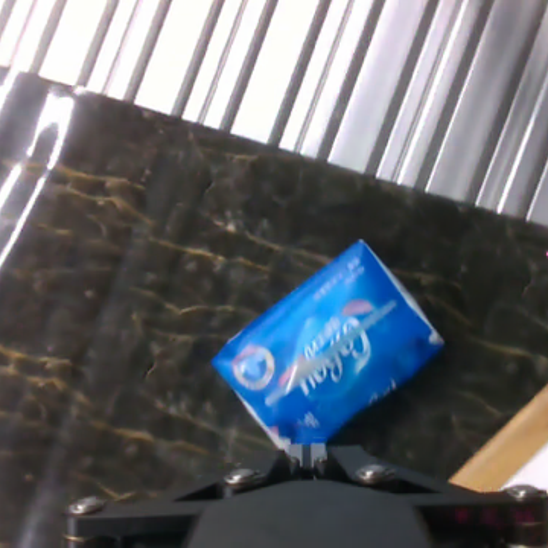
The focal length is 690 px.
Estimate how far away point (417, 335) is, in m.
0.480
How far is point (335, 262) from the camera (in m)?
0.492
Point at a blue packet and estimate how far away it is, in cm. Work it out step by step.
Position in the image: (343, 340)
Opposite edges: (251, 410), (405, 293)
Span in pixels = √((405 − 251)² + (410 − 293)²) = 193 px
Physical span ≈ 13.5 cm
Depth = focal length × physical span / span in pixels = 690 × 13.5 / 193 = 48.3 cm
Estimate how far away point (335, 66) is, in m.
0.540
